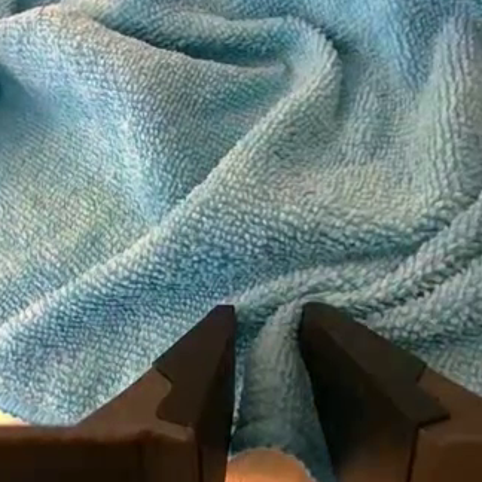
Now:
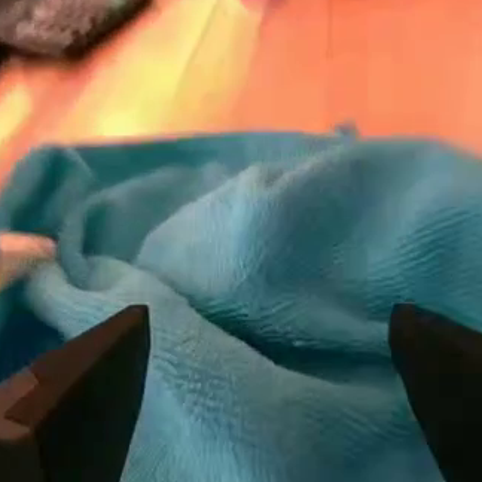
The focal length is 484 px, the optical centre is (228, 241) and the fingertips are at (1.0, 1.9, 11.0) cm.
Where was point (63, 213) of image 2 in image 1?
out of view
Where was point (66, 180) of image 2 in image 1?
out of view
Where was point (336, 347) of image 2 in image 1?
[210, 41]
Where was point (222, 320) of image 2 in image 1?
[122, 28]
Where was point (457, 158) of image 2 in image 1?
out of view
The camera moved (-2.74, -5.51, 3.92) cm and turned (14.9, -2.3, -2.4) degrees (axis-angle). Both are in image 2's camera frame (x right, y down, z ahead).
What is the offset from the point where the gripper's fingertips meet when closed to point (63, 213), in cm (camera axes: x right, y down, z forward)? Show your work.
In image 1: out of view, so can't triangulate
Depth by eye ≈ 20.0 cm
Right of the camera = (x − centre x) × depth / focal length = (63 − 228) × 20.0 / 484 = -6.8 cm
Down from the camera = (y − centre y) × depth / focal length = (213 − 241) × 20.0 / 484 = -1.2 cm
Offset = (right, down, depth) − fingertips = (-6.8, -1.2, 20.0) − (1.0, 1.9, 11.0) = (-7.8, -3.1, 9.0) cm
Between the fingers? no
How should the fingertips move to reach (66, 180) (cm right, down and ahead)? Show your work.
In image 1: out of view, so can't triangulate
Depth by eye ≈ 20.7 cm
Right of the camera = (x − centre x) × depth / focal length = (66 − 228) × 20.7 / 484 = -6.9 cm
Down from the camera = (y − centre y) × depth / focal length = (180 − 241) × 20.7 / 484 = -2.6 cm
Offset = (right, down, depth) − fingertips = (-6.9, -2.6, 20.7) − (1.0, 1.9, 11.0) = (-7.9, -4.5, 9.7) cm
Between the fingers? no
